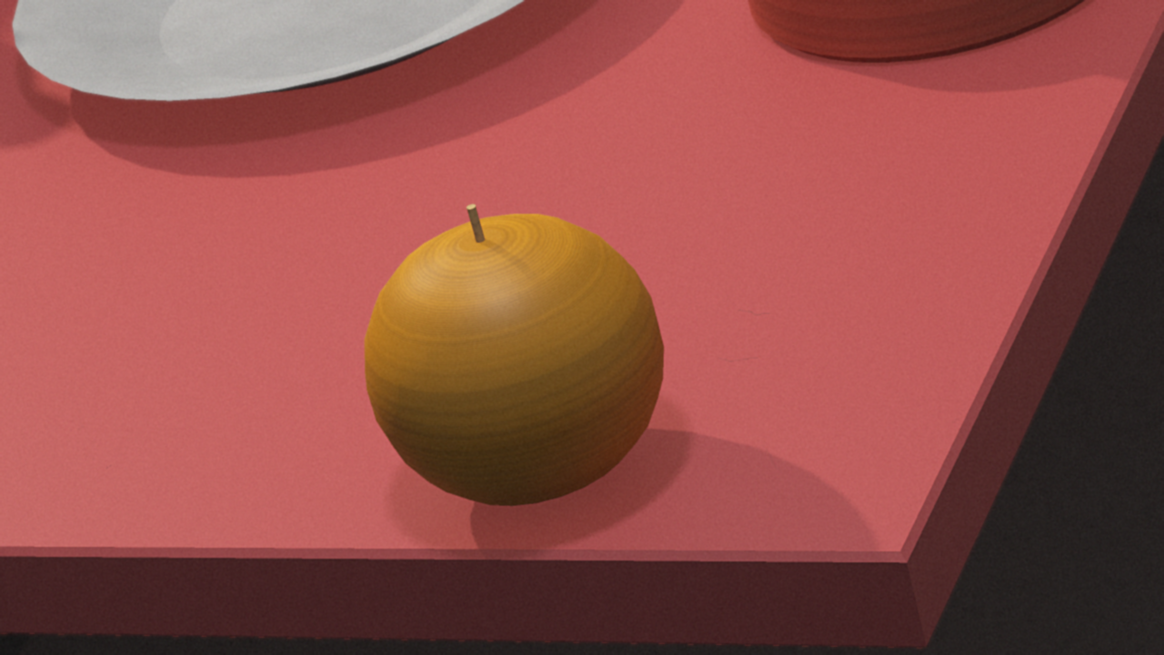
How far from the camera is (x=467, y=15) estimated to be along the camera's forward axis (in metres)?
1.35

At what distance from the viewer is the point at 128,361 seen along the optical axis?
1214 millimetres

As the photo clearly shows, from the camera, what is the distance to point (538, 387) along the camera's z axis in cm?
104.6

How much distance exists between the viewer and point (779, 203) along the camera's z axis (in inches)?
47.41

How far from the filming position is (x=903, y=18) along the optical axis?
1.25m

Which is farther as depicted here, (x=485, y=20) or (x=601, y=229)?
(x=485, y=20)

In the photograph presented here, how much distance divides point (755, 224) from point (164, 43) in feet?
0.95

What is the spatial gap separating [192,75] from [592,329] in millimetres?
353

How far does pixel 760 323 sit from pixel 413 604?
0.434 feet

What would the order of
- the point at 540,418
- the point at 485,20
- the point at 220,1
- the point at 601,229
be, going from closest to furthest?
the point at 540,418
the point at 601,229
the point at 485,20
the point at 220,1

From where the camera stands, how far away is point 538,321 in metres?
1.05

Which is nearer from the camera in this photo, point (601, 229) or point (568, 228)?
point (568, 228)

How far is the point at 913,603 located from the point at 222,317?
280mm

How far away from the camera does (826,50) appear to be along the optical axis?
4.173 ft

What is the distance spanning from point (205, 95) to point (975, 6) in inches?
9.85

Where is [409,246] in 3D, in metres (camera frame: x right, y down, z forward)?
(-0.052, -0.025, 1.236)

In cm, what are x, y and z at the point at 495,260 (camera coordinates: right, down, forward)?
(-2.2, -1.7, 105.8)

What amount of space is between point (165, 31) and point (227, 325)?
21.9 cm

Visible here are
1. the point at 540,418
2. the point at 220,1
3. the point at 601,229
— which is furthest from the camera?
the point at 220,1

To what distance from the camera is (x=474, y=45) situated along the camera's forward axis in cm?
135.0

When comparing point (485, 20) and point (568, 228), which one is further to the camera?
point (485, 20)

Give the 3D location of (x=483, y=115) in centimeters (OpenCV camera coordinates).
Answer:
(-3.1, -6.8, 130.3)

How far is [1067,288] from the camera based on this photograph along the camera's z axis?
45.40 inches
